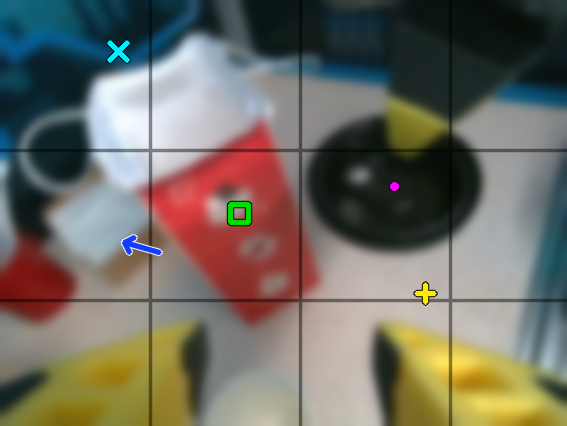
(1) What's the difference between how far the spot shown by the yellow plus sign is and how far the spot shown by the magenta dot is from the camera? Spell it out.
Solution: twenty-one centimetres
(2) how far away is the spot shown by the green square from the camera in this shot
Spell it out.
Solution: thirty centimetres
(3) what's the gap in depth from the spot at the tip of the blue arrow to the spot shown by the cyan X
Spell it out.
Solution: fourteen centimetres
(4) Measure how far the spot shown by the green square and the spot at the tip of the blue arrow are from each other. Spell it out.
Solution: twenty-nine centimetres
